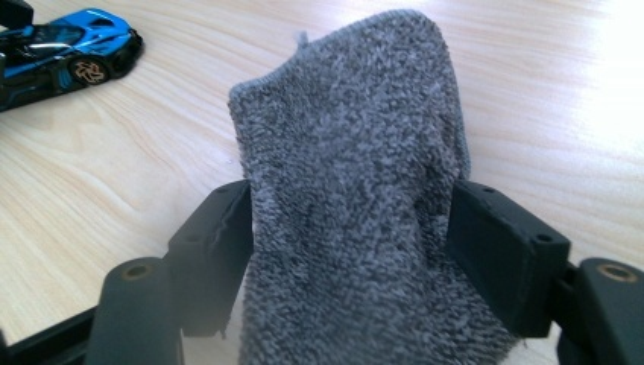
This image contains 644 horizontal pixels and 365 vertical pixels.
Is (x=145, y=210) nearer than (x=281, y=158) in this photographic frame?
No

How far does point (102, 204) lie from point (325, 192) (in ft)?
0.478

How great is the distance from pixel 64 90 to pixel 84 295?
16.6cm

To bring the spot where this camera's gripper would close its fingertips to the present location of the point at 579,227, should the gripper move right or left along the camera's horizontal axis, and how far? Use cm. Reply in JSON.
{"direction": "right", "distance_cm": 9.8}

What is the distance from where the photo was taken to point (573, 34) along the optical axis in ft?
0.652

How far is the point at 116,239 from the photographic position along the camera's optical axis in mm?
163

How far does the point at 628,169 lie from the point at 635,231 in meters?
0.031

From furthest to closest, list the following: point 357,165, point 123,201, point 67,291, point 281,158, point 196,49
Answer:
point 196,49, point 123,201, point 67,291, point 281,158, point 357,165

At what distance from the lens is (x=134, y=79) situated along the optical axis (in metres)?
0.236

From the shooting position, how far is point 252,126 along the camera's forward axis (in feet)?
0.434

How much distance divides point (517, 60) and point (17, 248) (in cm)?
29.3

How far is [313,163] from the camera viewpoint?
10.1cm

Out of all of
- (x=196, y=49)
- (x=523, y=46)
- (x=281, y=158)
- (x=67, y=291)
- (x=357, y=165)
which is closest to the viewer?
(x=357, y=165)

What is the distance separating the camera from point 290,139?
4.67 inches

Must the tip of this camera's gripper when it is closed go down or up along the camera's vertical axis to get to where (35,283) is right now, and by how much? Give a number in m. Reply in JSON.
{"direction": "down", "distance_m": 0.042}

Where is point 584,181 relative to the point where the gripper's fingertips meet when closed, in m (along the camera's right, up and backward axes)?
(0.109, 0.007, -0.034)

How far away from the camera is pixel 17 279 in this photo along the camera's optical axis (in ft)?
0.521

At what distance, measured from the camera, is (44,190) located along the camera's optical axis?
0.189m

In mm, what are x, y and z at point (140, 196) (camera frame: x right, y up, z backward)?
(-97, -8, -176)

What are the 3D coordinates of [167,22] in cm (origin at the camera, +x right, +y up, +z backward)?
(-12.9, 13.4, -27.6)

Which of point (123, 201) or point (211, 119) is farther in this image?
point (211, 119)

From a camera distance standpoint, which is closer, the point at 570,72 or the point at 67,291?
the point at 67,291

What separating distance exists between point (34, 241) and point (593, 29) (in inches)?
13.30

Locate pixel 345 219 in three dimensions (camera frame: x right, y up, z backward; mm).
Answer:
(6, -10, -88)

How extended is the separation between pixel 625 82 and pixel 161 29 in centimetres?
31.6

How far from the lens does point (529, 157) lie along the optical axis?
0.515 ft

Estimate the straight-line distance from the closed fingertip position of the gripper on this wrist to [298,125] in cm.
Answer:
3.3
